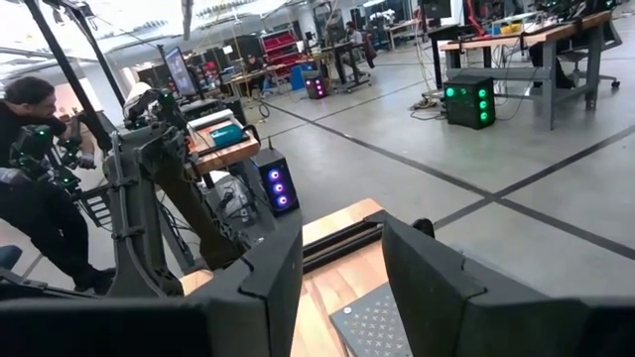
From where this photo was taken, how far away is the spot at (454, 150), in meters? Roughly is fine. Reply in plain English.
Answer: The camera sees the spot at (454, 150) at a depth of 3.0m.
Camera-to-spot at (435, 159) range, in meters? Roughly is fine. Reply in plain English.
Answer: The z-distance from the camera to the spot at (435, 159) is 2.9m.
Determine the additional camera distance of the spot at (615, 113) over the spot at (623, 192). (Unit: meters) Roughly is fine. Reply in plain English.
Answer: Depth-wise, the spot at (615, 113) exceeds the spot at (623, 192) by 0.9m.
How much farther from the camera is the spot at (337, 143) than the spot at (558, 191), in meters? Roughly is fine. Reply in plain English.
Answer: Compared with the spot at (558, 191), the spot at (337, 143) is farther from the lens by 1.9m.
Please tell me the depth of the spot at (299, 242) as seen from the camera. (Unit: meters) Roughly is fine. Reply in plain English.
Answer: Measured from the camera, the spot at (299, 242) is 0.1m away.
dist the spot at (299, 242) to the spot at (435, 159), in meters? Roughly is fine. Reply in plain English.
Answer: As the crow flies, the spot at (299, 242) to the spot at (435, 159) is 3.0m.
